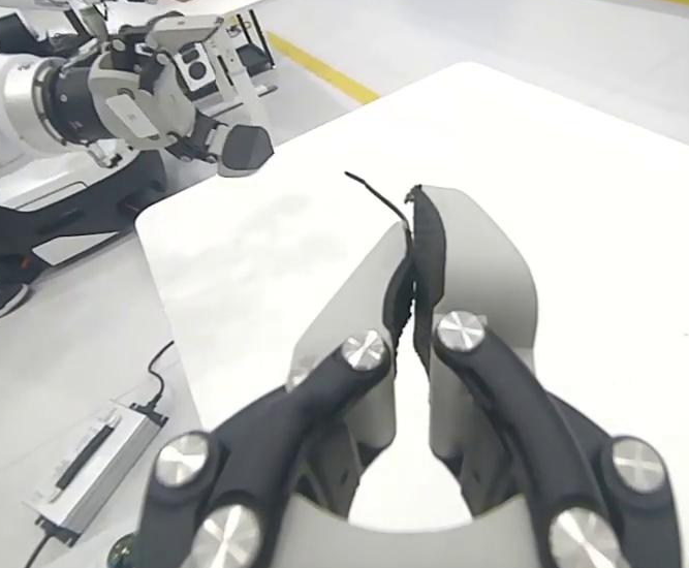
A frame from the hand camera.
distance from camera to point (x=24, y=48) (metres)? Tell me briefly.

The camera sees point (x=24, y=48) at a depth of 2.520 metres.

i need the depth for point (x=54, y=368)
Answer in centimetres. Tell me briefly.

The range from the camera to point (x=54, y=368) is 153.9 centimetres.

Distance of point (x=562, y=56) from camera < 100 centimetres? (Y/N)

N

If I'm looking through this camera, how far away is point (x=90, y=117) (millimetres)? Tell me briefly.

Measured from the camera, point (x=90, y=117) is 380 millimetres away.

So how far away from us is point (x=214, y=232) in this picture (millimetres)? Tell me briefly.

The range from the camera to point (x=214, y=232) is 604 millimetres.

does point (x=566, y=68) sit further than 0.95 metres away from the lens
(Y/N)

Y

